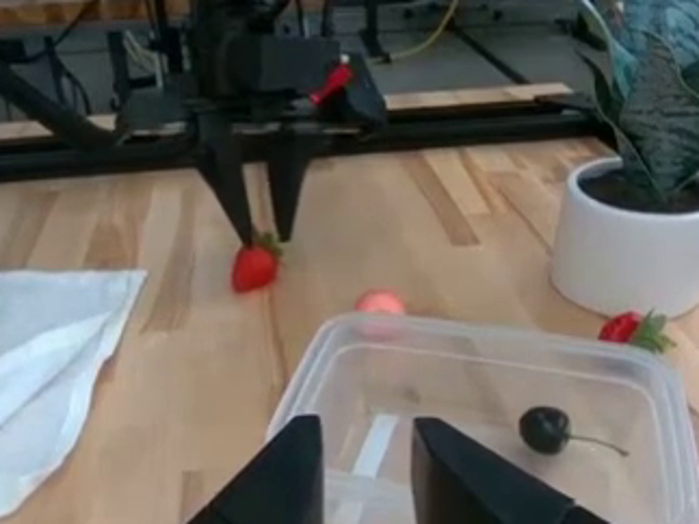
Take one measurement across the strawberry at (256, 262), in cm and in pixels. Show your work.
Physical span ≈ 3.8 cm
Opposite edges: (256, 234), (256, 289)
Span in pixels = 289 - 234 = 55 px
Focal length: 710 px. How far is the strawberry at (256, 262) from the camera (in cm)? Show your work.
Depth = focal length × physical span / span in pixels = 710 × 3.8 / 55 = 49.1 cm
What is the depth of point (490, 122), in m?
0.740
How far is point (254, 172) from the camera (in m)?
0.671
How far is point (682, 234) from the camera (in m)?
0.419
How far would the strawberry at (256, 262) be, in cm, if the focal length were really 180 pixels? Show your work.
Depth = focal length × physical span / span in pixels = 180 × 3.8 / 55 = 12.4 cm
